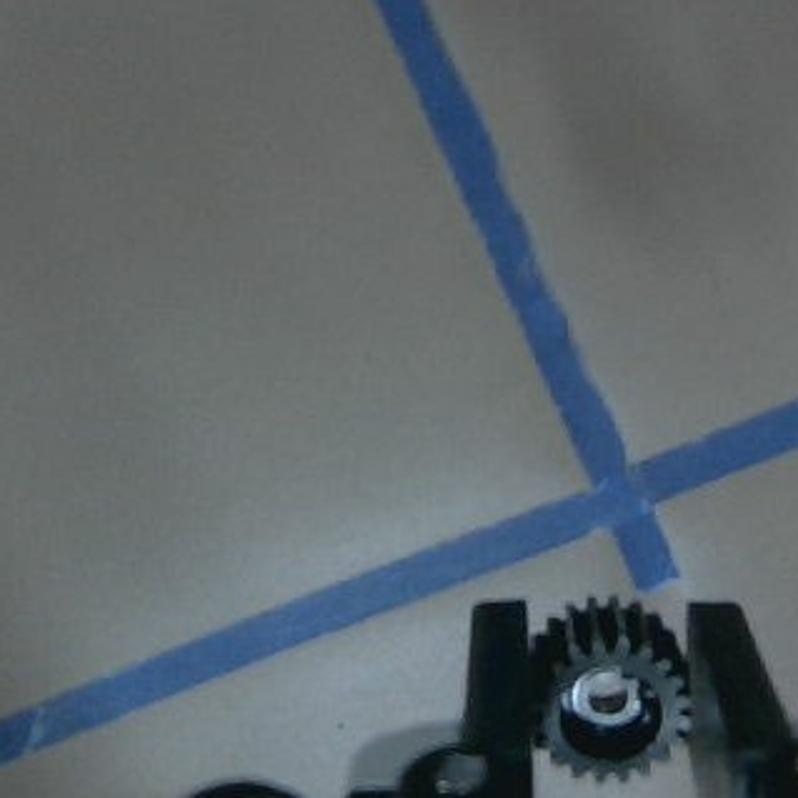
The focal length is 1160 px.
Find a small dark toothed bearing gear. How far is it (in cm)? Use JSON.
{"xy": [606, 664], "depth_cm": 14.7}
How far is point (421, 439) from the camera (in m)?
0.241
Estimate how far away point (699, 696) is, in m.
0.140
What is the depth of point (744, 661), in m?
0.142
